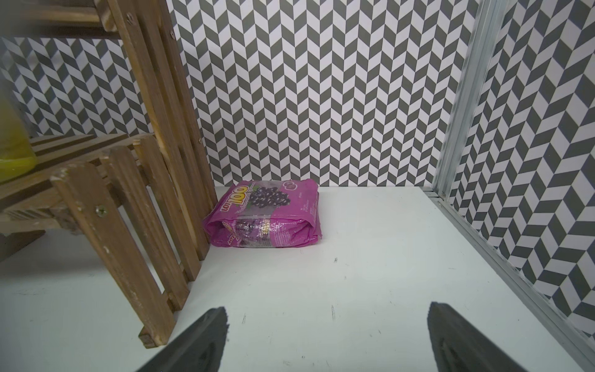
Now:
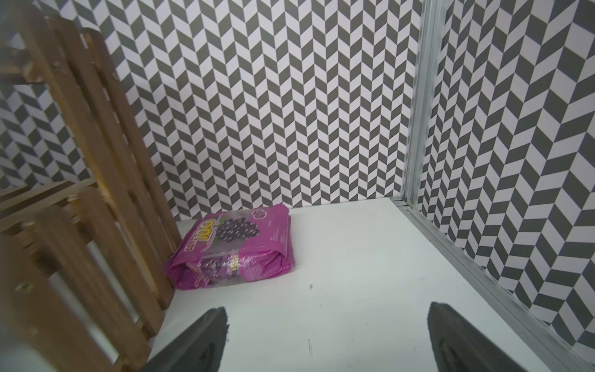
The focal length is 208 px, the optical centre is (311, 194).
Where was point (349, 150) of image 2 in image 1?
[383, 133]
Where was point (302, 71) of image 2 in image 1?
[345, 44]
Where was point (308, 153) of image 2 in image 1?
[340, 133]
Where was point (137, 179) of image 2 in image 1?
[185, 136]
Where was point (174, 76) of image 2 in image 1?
[219, 44]
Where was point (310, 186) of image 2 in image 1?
[339, 167]
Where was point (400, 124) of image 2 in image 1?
[443, 110]
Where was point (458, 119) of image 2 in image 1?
[513, 107]
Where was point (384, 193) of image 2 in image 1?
[414, 182]
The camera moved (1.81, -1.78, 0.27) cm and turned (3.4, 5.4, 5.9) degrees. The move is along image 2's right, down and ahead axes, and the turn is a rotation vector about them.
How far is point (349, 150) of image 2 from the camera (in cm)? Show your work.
In image 1: (383, 133)
Lens distortion: small
With the camera's turn undone = (383, 133) rotated by (-3.4, -5.4, -5.9) degrees = (355, 142)
Disparity in y = 142 − 150 = -8 px, too small to triangulate
Depth by eye ≈ 49.5 cm
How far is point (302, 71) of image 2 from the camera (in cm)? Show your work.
In image 1: (345, 44)
Lens distortion: small, but non-square pixels can throw off triangulation
Depth by eye ≈ 41.8 cm
